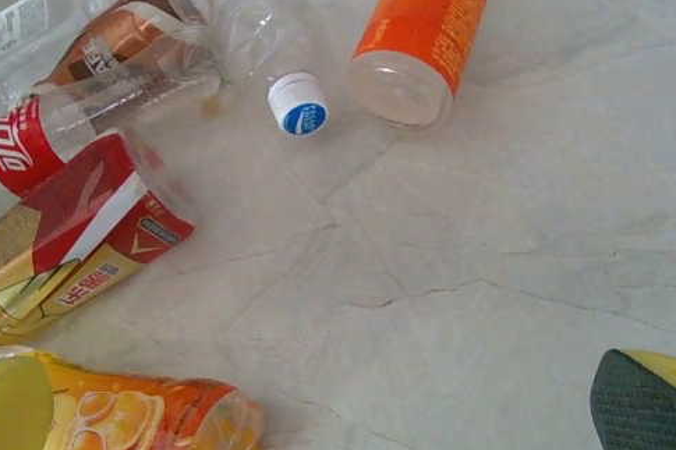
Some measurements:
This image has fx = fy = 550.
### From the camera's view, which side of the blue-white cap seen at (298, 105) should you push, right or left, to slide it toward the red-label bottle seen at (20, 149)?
Right

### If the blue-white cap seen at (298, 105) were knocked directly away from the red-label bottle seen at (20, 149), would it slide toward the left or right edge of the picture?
Right

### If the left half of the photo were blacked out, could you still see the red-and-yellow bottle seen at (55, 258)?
No

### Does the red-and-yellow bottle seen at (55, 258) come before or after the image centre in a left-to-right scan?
Before

